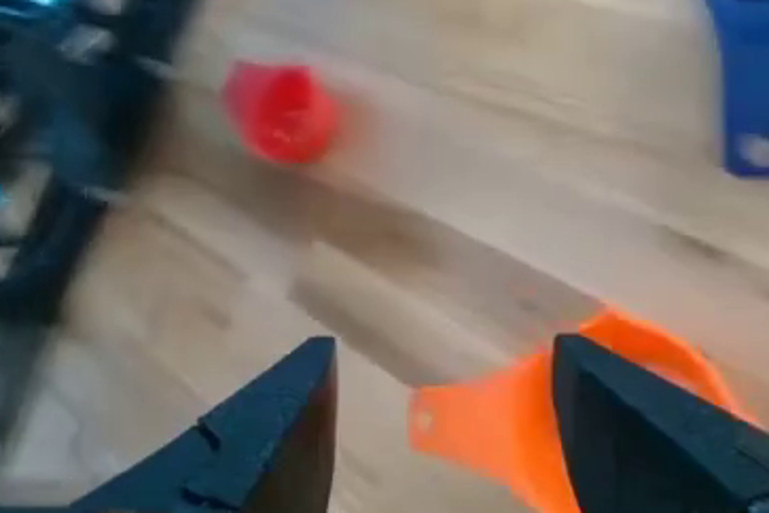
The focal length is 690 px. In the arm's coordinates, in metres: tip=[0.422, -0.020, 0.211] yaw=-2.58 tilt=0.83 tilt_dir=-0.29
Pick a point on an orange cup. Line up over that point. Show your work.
Orange cup: at (526, 431)
Where the gripper would land: (729, 394)
Gap right in the picture ≈ -0.068 m
Gap up in the picture ≈ -0.015 m
Picture right, in the arm's axes = (cos(yaw), sin(yaw)) = (cos(-2.58), sin(-2.58)) = (-0.846, -0.533)
Picture up, in the arm's axes = (-sin(yaw), cos(yaw)) = (0.533, -0.846)
Move = gap right × picture right + gap up × picture up = -0.068 × (-0.846, -0.533) + (-0.015) × (0.533, -0.846) = (0.050, 0.049) m
New position = tip + move = (0.422, -0.020) + (0.050, 0.049) = (0.472, 0.029) m
Distance to move = √(0.050² + 0.049²) = 0.070 m
Lined up before moving (within 0.02 m)? 0.070 ≥ 0.02, so no
